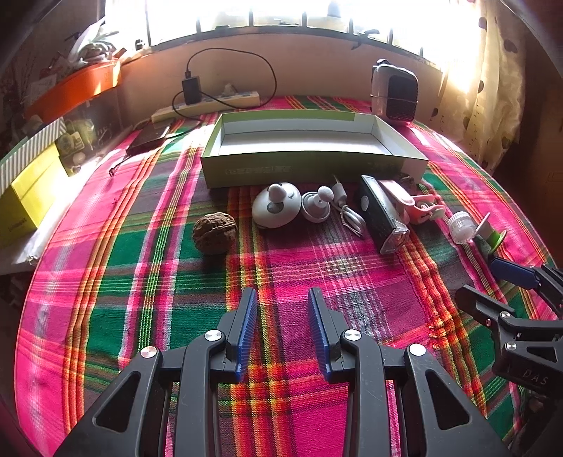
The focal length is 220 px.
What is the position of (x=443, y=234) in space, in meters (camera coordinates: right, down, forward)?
(0.154, -0.004, 0.165)

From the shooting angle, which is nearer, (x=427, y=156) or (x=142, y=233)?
(x=142, y=233)

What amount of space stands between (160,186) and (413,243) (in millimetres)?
259

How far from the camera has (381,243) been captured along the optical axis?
0.144 metres

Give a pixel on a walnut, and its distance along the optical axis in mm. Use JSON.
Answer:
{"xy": [215, 233], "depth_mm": 134}

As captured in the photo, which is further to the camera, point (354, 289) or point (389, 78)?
point (389, 78)

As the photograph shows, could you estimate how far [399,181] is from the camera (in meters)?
0.182

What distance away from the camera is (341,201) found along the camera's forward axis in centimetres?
17.3

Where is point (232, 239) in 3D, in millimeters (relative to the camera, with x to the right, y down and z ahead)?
(-32, 0, 140)

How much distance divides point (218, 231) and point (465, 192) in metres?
0.309

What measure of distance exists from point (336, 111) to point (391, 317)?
28.9cm

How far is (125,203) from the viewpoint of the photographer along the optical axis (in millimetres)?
195

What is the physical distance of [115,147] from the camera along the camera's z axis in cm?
34.2

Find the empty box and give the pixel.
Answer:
[310, 148]

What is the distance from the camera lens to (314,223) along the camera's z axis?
0.559ft

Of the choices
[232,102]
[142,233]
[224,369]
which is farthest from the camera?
[232,102]

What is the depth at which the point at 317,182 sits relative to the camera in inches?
8.09

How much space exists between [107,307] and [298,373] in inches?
5.52

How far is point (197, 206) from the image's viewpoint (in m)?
0.185
